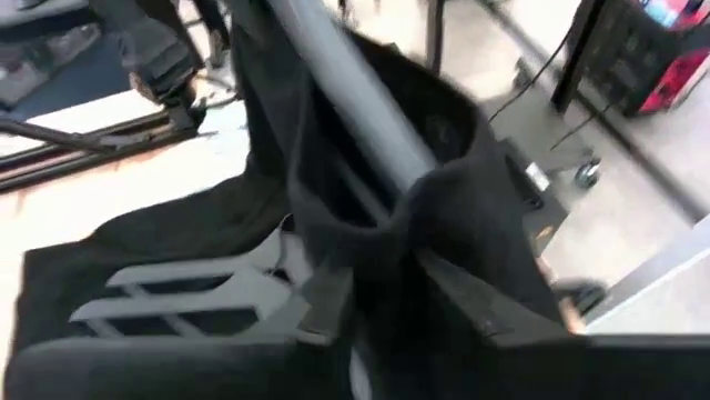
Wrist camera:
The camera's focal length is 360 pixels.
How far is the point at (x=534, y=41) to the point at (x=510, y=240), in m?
2.03
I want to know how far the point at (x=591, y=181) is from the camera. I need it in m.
1.33
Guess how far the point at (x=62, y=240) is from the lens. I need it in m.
0.52
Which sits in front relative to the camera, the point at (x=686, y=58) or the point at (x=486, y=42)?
point at (x=686, y=58)
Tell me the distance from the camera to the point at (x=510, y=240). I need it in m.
0.12
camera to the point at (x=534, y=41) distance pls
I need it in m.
1.77
